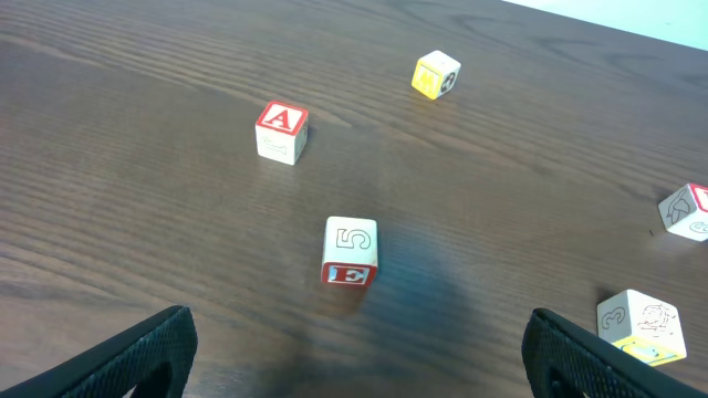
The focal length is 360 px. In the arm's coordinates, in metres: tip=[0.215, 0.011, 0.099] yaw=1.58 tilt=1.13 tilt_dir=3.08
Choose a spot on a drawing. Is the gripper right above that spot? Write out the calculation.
Drawing: at (615, 314)
Where the gripper would land: below the picture
Error right in the picture ≈ 0.175 m
Error up in the picture ≈ 0.047 m
Picture right, in the arm's axes = (cos(yaw), sin(yaw)) = (cos(1.58), sin(1.58)) = (-0.009, 1.000)
Picture up, in the arm's axes = (-sin(yaw), cos(yaw)) = (-1.000, -0.009)
Move = error right × picture right + error up × picture up = 0.175 × (-0.009, 1.000) + 0.047 × (-1.000, -0.009) = (-0.049, 0.175) m
Goal = tip + move = (0.215, 0.011) + (-0.049, 0.175) = (0.166, 0.186) m
Length of the move = √((-0.049)² + 0.175²) = 0.182 m
Lined up (within 0.02 m)? 0.182 ≥ 0.02, so no
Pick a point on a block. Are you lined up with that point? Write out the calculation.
Block: at (637, 320)
Where the gripper would land: below the picture
Error right in the picture ≈ 0.177 m
Error up in the picture ≈ 0.039 m
Picture right, in the arm's axes = (cos(yaw), sin(yaw)) = (cos(1.58), sin(1.58)) = (-0.009, 1.000)
Picture up, in the arm's axes = (-sin(yaw), cos(yaw)) = (-1.000, -0.009)
Move = error right × picture right + error up × picture up = 0.177 × (-0.009, 1.000) + 0.039 × (-1.000, -0.009) = (-0.041, 0.177) m
Goal = tip + move = (0.215, 0.011) + (-0.041, 0.177) = (0.174, 0.188) m
Length of the move = √((-0.041)² + 0.177²) = 0.182 m
Lined up (within 0.02 m)? 0.182 ≥ 0.02, so no
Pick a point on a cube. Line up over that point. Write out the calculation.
Cube: at (281, 125)
Where the gripper would land: below the picture
Error right in the picture ≈ -0.041 m
Error up in the picture ≈ 0.162 m
Picture right, in the arm's axes = (cos(yaw), sin(yaw)) = (cos(1.58), sin(1.58)) = (-0.009, 1.000)
Picture up, in the arm's axes = (-sin(yaw), cos(yaw)) = (-1.000, -0.009)
Move = error right × picture right + error up × picture up = -0.041 × (-0.009, 1.000) + 0.162 × (-1.000, -0.009) = (-0.162, -0.042) m
Goal = tip + move = (0.215, 0.011) + (-0.162, -0.042) = (0.053, -0.031) m
Length of the move = √((-0.162)² + (-0.042)²) = 0.167 m
Lined up already (within 0.02 m)? 0.167 ≥ 0.02, so no
